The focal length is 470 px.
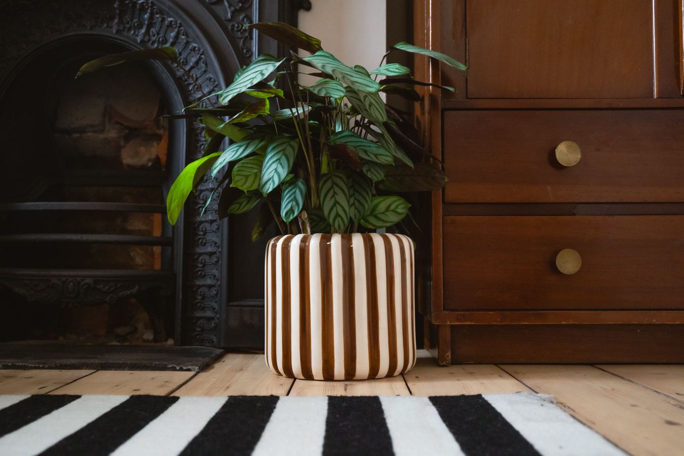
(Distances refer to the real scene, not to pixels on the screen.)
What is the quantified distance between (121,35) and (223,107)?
432 mm

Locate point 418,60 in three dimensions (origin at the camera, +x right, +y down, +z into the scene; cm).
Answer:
(18, -39, 108)

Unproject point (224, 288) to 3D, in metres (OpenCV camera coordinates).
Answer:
(-0.29, 0.15, 1.15)

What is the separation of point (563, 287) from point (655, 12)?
1.89 feet

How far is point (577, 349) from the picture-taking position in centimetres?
94

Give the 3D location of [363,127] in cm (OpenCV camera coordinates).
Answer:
(5, -21, 98)

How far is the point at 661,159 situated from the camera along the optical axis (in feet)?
3.01

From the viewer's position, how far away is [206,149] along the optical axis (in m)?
0.96

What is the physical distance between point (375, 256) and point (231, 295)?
0.49m

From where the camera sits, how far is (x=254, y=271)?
1.17 metres

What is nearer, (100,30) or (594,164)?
(594,164)

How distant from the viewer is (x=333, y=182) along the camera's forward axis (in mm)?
801

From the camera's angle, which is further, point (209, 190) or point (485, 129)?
point (209, 190)

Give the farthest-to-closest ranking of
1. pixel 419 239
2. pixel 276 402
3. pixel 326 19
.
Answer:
pixel 326 19 → pixel 419 239 → pixel 276 402

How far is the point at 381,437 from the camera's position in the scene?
521mm

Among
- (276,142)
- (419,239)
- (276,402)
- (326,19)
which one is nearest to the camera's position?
(276,402)

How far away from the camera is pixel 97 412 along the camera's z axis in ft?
2.01

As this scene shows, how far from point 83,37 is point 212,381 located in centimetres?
93

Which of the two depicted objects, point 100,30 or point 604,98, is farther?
point 100,30

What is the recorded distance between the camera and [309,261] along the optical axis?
811 millimetres

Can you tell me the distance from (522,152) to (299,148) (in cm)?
44

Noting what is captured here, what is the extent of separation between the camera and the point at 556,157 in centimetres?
91

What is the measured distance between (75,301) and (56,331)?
0.29 m
